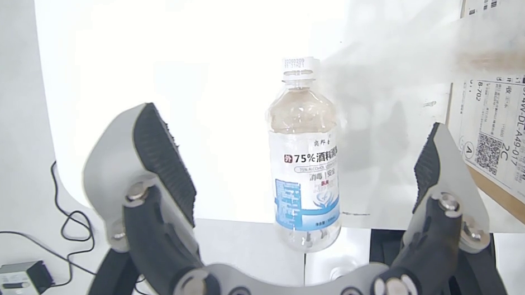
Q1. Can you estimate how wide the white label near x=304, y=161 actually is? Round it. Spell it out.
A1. six centimetres

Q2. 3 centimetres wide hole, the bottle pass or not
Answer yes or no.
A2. no

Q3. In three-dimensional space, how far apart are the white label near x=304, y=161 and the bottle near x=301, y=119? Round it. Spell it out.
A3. three centimetres

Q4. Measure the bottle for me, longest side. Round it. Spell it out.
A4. seventeen centimetres

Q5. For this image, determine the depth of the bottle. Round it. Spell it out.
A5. twenty-one centimetres

